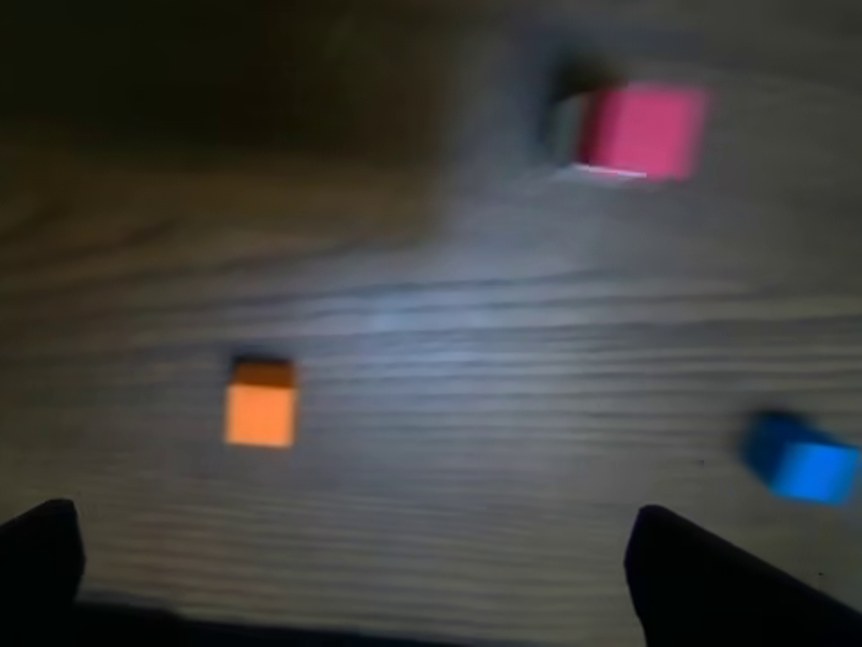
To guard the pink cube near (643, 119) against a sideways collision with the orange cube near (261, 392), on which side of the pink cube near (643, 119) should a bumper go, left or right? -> left
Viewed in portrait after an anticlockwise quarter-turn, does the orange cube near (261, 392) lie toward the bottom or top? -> bottom
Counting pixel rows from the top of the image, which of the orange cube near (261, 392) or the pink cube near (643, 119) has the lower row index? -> the pink cube
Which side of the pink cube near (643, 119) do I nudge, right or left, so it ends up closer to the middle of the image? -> right
